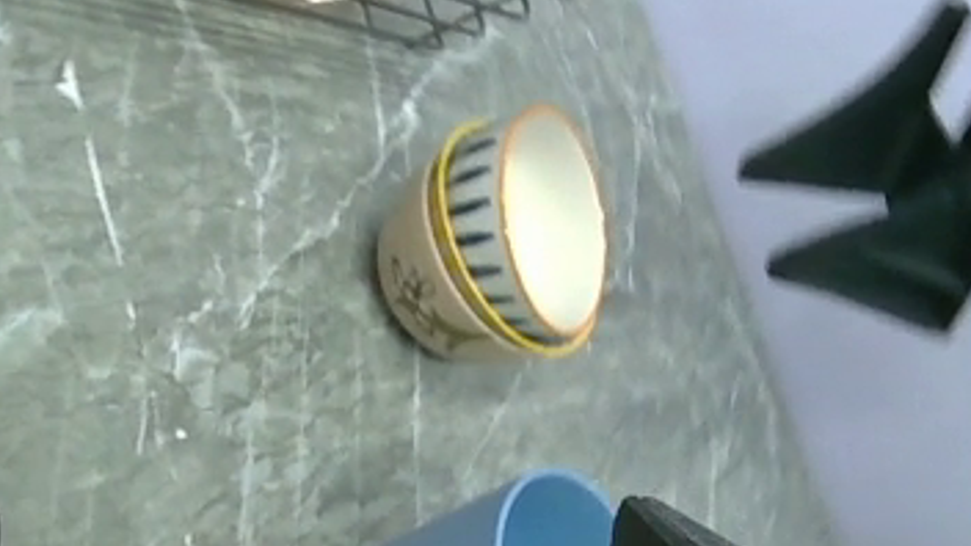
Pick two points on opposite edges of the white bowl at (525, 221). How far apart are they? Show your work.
Physical size ≈ 10.2 cm
Edge pixels: (507, 122), (548, 339)
Size in the image = √((548 - 507)² + (339 - 122)²) = 221 px
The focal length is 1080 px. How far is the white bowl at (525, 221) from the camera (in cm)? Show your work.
Distance from the camera = focal length × physical size / size in the image = 1080 × 10.2 / 221 = 49.8 cm
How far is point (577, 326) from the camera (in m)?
0.536
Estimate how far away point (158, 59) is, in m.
0.516
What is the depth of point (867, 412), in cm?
86.7
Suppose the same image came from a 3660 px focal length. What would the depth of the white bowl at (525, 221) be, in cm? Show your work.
Distance from the camera = focal length × physical size / size in the image = 3660 × 10.2 / 221 = 168.9 cm
